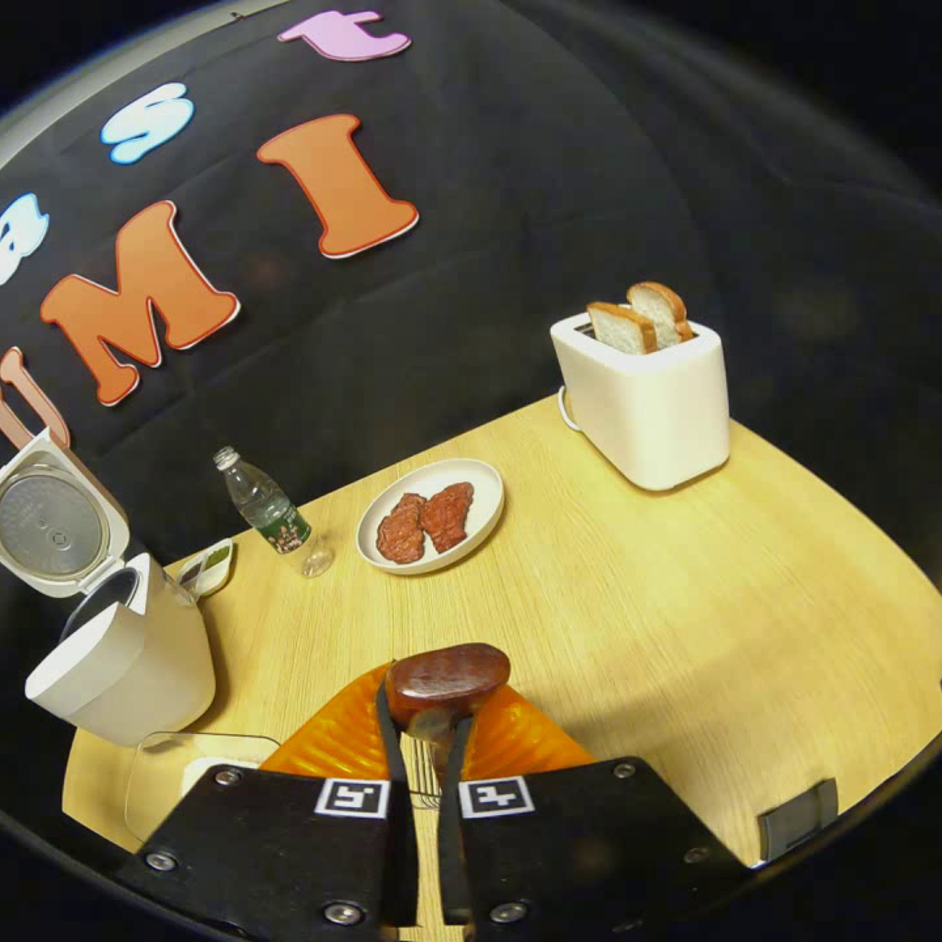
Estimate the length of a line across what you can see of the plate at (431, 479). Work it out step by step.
Actual size ≈ 19.6 cm
Opposite edges: (360, 553), (501, 483)
Size in pixels = √((501 − 360)² + (553 − 483)²) = 157 px
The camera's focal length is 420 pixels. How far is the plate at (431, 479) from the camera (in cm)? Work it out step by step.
Depth = focal length × actual size ÷ size in pixels = 420 × 19.6 ÷ 157 = 52.4 cm
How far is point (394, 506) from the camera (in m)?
0.552
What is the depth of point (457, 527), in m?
0.455
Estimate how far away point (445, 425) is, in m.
0.731
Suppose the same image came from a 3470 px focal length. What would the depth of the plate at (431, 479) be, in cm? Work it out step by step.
Depth = focal length × actual size ÷ size in pixels = 3470 × 19.6 ÷ 157 = 433.2 cm
